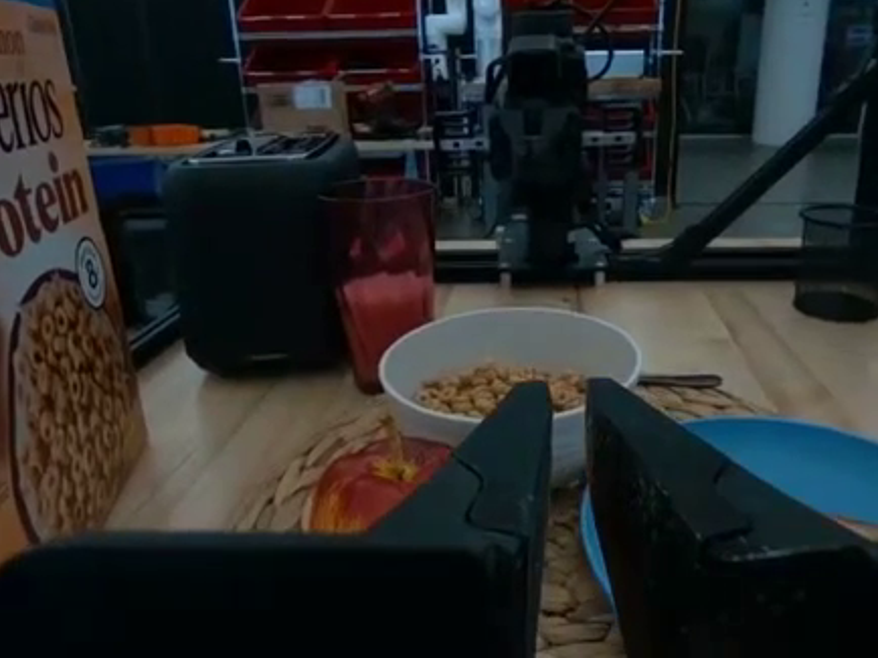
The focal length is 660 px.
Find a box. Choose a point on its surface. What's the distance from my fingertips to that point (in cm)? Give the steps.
Where the fingertips would meet: pixel (578, 414), depth ≈ 11.0 cm
Box: pixel (300, 108), depth ≈ 284.3 cm
Forward = object depth - fingertip depth = 284.3 - 11.0 = 273.3 cm
Right of the fingertips ≈ -95.7 cm
Down from the fingertips ≈ -85.1 cm
Total distance = √(forward² + right² + down²) = √(273.3² + (-95.7)² + (-85.1)²) = 301.8 cm
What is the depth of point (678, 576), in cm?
6.6
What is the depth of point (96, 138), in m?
3.116
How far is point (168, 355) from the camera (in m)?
0.596
